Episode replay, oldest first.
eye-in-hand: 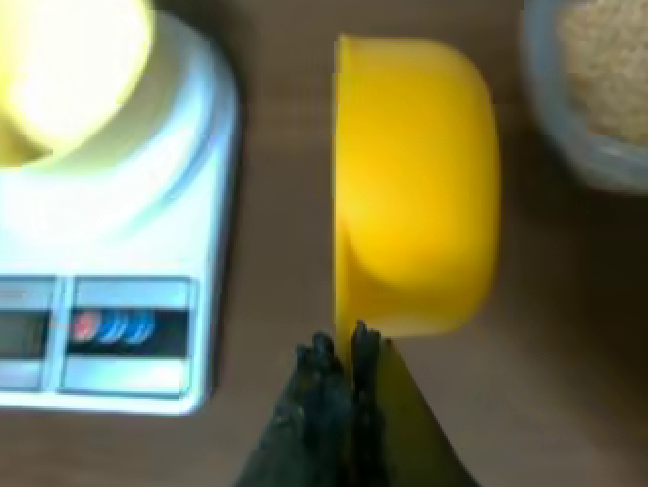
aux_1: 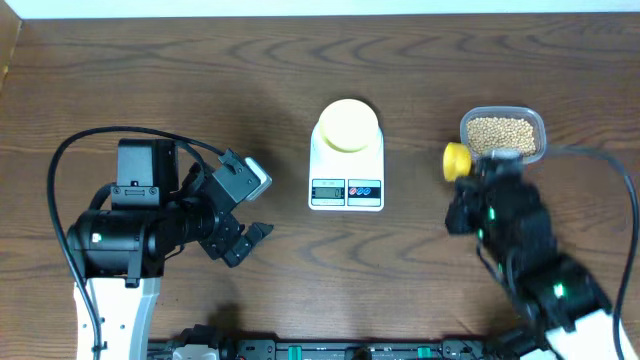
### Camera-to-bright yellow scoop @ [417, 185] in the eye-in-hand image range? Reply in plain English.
The bright yellow scoop @ [417, 185] in the eye-in-hand image appears at a camera distance of 10.7 centimetres.

